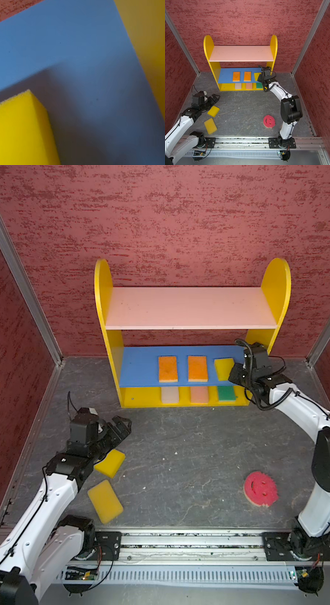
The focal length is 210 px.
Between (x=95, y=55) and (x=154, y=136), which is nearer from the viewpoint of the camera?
(x=154, y=136)

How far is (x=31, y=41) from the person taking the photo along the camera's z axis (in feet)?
0.584

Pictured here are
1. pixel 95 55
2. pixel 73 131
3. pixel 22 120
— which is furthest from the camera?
pixel 95 55

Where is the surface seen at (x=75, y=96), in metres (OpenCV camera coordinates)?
(-0.005, 0.009, 0.146)

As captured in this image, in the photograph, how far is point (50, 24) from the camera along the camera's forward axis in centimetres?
18.2

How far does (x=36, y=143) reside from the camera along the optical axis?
0.105m

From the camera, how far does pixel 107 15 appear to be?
17.2cm

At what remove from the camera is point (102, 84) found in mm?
146

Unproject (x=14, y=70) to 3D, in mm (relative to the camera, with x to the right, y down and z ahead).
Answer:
(-56, -9, 168)

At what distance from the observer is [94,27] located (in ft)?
0.558

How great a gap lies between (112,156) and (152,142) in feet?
0.072

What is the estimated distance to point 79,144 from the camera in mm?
130

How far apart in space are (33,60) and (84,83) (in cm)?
4.8

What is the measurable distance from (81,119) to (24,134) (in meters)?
0.042

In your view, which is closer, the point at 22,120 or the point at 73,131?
the point at 22,120

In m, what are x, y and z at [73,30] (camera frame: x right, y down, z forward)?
(-0.009, -0.036, 0.173)

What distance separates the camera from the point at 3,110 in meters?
0.118

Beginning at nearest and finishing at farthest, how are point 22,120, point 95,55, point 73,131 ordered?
1. point 22,120
2. point 73,131
3. point 95,55

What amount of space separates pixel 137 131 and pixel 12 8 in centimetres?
25.5

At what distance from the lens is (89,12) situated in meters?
0.177

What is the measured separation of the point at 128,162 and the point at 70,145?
35 mm

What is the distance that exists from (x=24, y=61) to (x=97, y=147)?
0.088 metres

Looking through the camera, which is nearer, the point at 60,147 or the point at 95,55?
the point at 60,147
